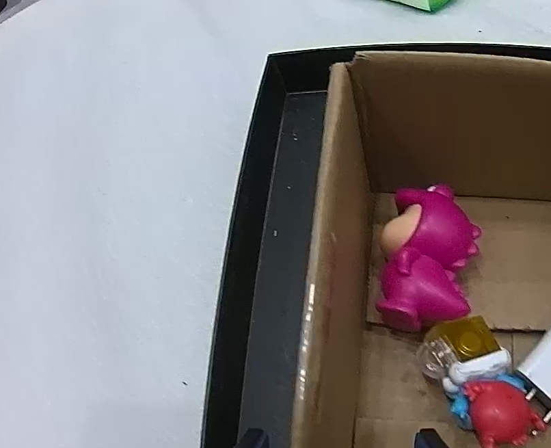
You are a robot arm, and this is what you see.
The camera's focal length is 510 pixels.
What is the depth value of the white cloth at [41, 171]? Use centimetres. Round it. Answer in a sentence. In this image, the depth of the white cloth at [41, 171] is roughly 36 cm.
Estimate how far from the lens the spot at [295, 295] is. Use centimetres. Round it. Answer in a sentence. Along the camera's viewing axis, the spot at [295, 295] is 25 cm out.
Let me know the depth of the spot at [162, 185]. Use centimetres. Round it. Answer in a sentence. Relative to the camera, the spot at [162, 185] sits at a depth of 31 cm.
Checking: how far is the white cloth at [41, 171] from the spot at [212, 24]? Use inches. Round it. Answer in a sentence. The distance separating the white cloth at [41, 171] and the spot at [212, 24] is roughly 7 in.
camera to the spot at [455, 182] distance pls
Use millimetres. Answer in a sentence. The z-distance from the camera to the spot at [455, 182] is 225 mm.
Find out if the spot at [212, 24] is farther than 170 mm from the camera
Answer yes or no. Yes.
